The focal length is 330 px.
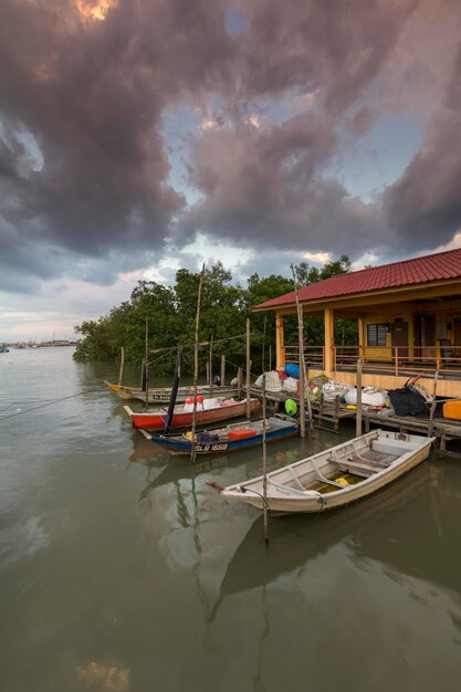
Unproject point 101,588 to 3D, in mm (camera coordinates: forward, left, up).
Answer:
(5395, 2105, -3950)

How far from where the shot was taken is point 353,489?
7020mm

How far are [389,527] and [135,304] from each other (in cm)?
4871

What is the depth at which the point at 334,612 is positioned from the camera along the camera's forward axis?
479cm

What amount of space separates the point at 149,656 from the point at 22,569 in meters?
3.20

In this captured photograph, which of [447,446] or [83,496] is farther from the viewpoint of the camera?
[447,446]

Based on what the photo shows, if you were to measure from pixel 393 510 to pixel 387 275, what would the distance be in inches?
443

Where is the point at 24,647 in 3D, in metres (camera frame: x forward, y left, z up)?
(4.40, 2.73, -4.00)

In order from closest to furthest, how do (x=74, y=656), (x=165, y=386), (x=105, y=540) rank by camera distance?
(x=74, y=656)
(x=105, y=540)
(x=165, y=386)

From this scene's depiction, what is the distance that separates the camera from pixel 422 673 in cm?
391

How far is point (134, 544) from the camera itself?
6574 mm

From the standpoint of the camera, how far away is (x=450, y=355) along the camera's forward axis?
15.8 meters

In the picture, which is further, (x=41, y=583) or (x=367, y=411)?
(x=367, y=411)

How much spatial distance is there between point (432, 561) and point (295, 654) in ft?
10.7

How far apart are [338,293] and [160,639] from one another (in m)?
13.2

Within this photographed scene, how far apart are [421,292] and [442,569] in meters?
10.00

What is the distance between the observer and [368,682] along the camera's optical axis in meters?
3.83

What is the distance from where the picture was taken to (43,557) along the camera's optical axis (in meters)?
6.23

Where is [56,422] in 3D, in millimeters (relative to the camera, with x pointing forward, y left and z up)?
(16641, 8715, -3858)

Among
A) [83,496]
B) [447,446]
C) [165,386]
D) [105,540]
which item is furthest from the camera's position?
[165,386]

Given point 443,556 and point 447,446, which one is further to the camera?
point 447,446

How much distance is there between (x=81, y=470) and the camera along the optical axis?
34.4 ft

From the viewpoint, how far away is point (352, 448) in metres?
9.48
